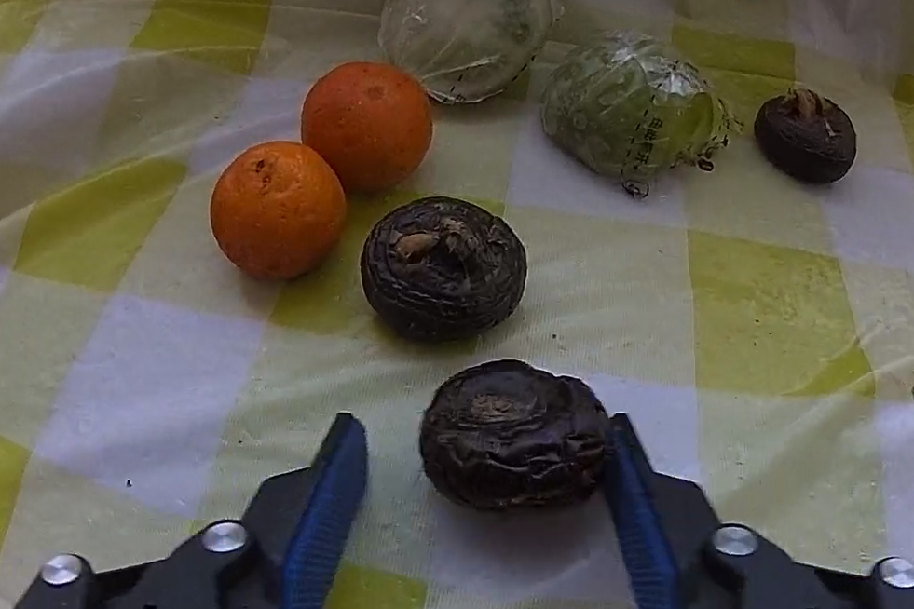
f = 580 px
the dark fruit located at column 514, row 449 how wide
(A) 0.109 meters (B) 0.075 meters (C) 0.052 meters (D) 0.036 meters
(D) 0.036 meters
